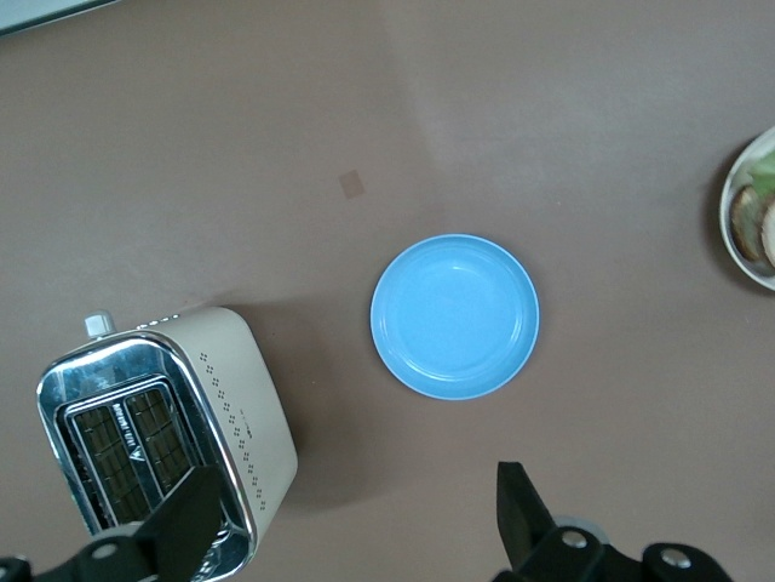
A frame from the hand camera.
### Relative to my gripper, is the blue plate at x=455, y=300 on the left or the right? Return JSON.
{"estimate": "right"}

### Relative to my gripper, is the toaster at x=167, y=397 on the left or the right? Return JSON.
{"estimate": "left"}

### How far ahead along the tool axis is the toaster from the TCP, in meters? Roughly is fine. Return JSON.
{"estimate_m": 0.25}

